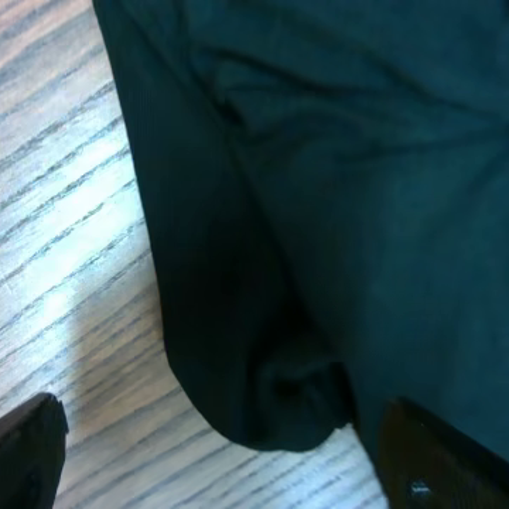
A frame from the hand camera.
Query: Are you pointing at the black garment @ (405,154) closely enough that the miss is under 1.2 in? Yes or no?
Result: No.
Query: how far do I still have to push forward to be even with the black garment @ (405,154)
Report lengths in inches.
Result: Roughly 2.5 in ahead of the tips.
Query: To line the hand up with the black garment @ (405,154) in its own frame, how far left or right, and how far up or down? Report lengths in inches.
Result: Go 2.1 in to the right and 1.6 in up.
